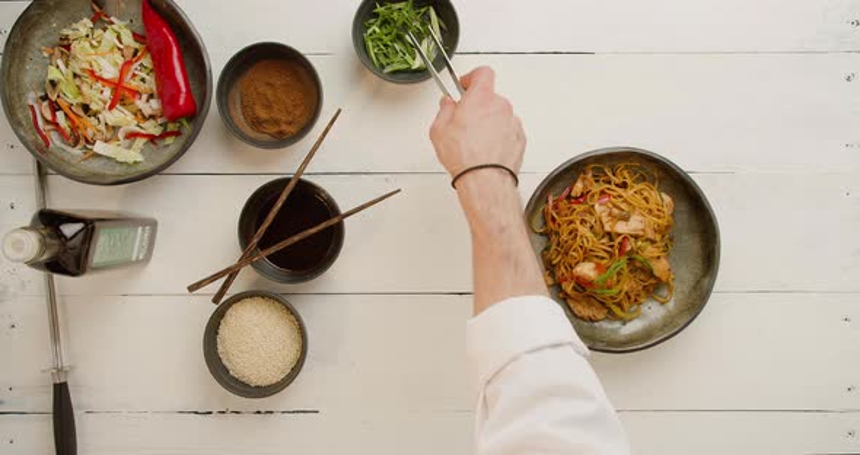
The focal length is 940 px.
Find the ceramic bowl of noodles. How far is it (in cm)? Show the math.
Pixel: (624, 247)
Edge pixels: (585, 153), (665, 340)
Size in the image = √((665 − 585)² + (340 − 153)²) = 203 px
Real size ≈ 20.7 cm
Depth = focal length × real size ÷ size in the image = 940 × 20.7 ÷ 203 = 95.9 cm
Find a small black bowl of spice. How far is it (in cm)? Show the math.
Pixel: (268, 95)
Edge pixels: (242, 50), (296, 140)
Size in the image = √((296 − 242)² + (140 − 50)²) = 105 px
Real size ≈ 10.7 cm
Depth = focal length × real size ÷ size in the image = 940 × 10.7 ÷ 105 = 95.8 cm
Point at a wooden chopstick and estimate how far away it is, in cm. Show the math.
Pixel: (286, 242)
Edge pixels: (188, 289), (400, 190)
Size in the image = √((400 − 188)² + (289 − 190)²) = 234 px
Real size ≈ 23.0 cm
Depth = focal length × real size ÷ size in the image = 940 × 23.0 ÷ 234 = 92.4 cm
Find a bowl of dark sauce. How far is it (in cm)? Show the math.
Pixel: (290, 225)
Edge pixels: (266, 184), (318, 274)
Size in the image = √((318 − 266)² + (274 − 184)²) = 104 px
Real size ≈ 10.6 cm
Depth = focal length × real size ÷ size in the image = 940 × 10.6 ÷ 104 = 95.8 cm
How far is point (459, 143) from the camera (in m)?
0.86
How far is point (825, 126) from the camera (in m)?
1.02
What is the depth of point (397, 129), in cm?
99.4
